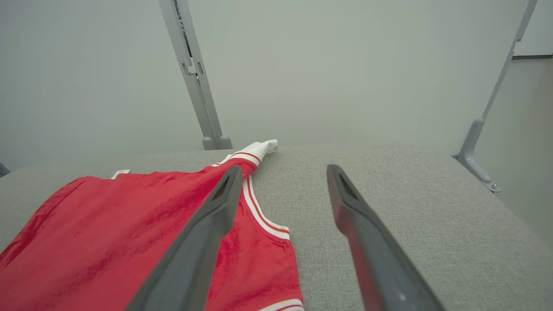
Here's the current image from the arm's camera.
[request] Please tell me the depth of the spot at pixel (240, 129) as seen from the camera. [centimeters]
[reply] I'd say 79.4 cm.
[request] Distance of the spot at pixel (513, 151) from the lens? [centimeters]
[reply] Close to 78.3 cm.
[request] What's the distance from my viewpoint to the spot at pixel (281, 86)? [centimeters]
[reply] I'd say 70.0 cm.
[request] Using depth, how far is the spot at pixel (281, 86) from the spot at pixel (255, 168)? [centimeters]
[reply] Roughly 42.9 cm in a straight line.
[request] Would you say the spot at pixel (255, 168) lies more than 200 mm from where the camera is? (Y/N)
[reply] Y
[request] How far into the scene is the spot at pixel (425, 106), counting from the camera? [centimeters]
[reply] Its depth is about 72.4 cm.
